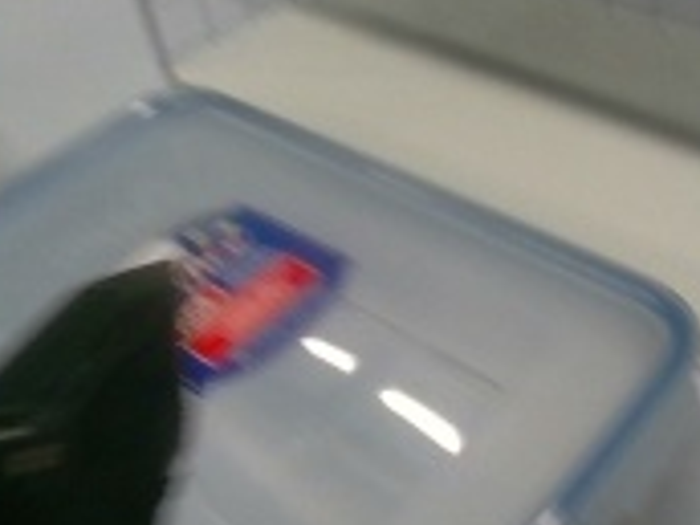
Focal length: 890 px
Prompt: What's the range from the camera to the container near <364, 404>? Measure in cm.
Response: 19 centimetres

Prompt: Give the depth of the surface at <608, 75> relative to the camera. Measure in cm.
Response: 36 centimetres

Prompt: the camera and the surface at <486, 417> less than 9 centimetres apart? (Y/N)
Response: N

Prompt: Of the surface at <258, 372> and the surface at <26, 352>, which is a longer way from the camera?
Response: The surface at <258, 372>

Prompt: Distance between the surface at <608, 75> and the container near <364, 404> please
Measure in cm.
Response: 23 centimetres

